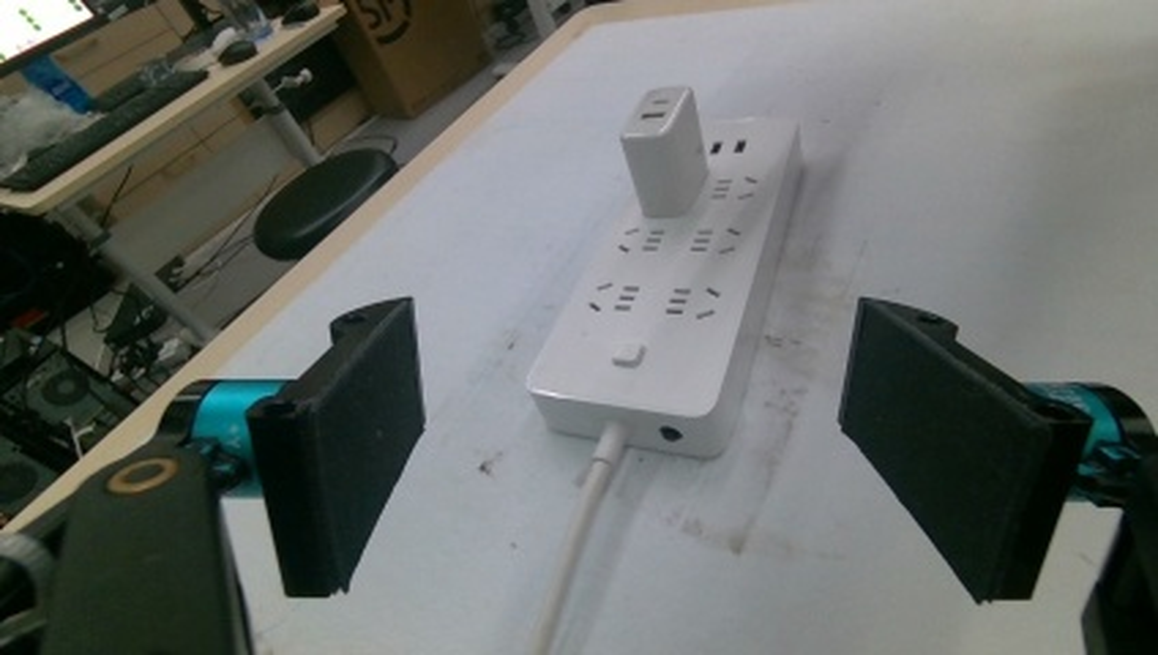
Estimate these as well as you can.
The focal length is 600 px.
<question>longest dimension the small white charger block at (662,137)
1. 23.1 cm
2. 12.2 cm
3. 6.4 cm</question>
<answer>3. 6.4 cm</answer>
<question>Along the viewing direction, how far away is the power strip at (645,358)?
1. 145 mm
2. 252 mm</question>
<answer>2. 252 mm</answer>
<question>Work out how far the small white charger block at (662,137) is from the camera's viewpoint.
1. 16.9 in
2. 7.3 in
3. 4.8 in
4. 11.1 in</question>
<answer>4. 11.1 in</answer>
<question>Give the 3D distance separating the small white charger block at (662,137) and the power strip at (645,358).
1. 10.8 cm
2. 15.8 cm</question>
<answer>1. 10.8 cm</answer>
